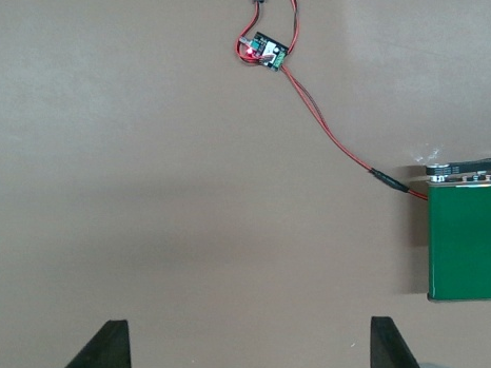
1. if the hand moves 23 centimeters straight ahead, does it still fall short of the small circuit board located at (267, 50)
yes
